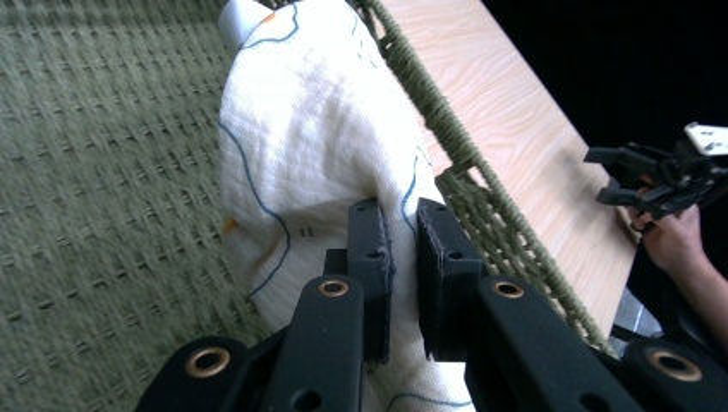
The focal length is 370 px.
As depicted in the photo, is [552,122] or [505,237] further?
[552,122]

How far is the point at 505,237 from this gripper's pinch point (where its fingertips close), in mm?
120

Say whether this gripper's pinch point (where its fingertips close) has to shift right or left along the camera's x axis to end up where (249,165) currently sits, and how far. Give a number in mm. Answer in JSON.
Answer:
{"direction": "left", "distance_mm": 44}

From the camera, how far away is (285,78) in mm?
111

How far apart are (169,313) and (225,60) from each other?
0.625 feet

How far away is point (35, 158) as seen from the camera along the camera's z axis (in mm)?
195

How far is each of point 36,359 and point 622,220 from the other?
690 millimetres

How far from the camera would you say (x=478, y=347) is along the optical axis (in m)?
0.073

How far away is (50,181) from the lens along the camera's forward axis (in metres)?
0.194

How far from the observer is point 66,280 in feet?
0.593

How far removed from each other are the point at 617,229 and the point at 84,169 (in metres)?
0.641

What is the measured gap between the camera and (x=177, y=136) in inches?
9.46

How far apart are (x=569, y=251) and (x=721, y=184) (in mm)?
216

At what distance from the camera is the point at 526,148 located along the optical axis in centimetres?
50.7

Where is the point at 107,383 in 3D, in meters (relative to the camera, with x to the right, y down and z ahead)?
(-0.120, 0.083, 0.173)

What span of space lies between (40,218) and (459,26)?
55.5cm

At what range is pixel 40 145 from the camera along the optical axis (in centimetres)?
19.8

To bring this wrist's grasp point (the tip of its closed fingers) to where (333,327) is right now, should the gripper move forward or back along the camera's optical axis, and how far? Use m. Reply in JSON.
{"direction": "back", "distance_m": 0.053}

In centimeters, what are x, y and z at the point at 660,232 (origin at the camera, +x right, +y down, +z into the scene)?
(41.6, 3.7, 52.0)

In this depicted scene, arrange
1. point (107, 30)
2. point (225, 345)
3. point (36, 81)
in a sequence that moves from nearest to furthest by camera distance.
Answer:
point (225, 345) → point (36, 81) → point (107, 30)

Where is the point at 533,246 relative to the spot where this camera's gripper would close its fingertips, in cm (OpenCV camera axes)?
(8.1, 1.4, 8.6)

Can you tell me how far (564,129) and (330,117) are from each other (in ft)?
1.994

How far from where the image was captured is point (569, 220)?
48.6 centimetres

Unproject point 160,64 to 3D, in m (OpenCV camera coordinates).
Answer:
(-0.140, -0.098, 0.255)

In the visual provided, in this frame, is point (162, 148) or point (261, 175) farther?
point (162, 148)

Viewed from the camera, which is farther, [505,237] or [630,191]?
[630,191]

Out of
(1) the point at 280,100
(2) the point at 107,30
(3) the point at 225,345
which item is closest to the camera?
(3) the point at 225,345
